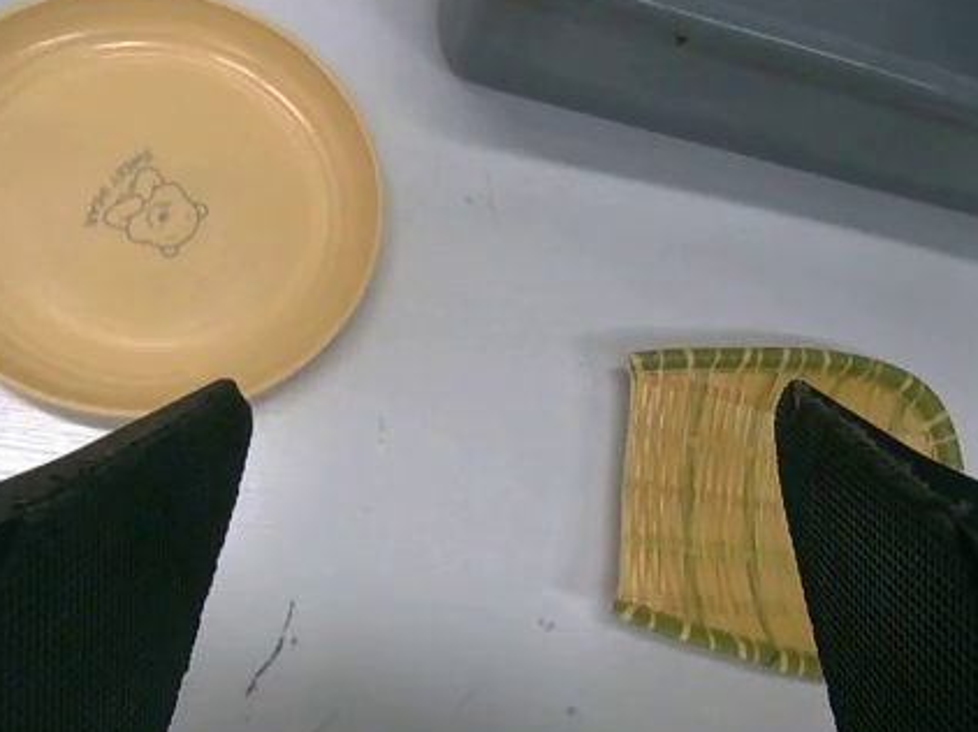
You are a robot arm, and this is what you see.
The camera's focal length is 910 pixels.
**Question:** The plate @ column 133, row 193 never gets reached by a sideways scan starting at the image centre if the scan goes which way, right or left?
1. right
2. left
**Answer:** 1. right

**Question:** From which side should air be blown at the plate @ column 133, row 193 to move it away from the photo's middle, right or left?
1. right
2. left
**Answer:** 1. right

